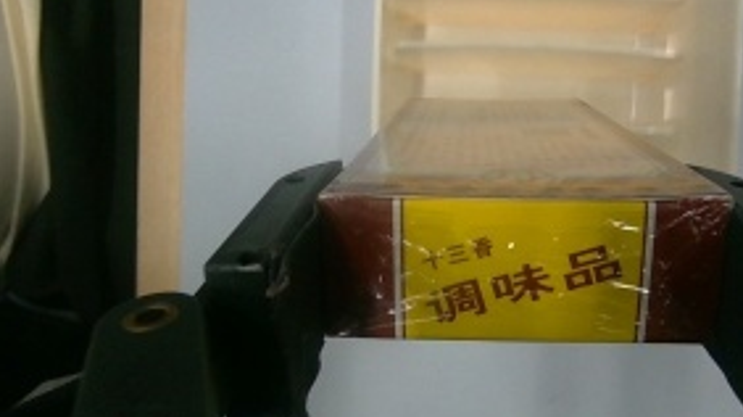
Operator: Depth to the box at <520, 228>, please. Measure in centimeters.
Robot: around 8.0 cm
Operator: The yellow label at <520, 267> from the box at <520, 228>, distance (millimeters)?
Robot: around 6 mm
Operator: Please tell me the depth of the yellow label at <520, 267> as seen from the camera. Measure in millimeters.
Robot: around 81 mm
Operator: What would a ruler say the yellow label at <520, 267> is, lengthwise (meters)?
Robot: around 0.034 m
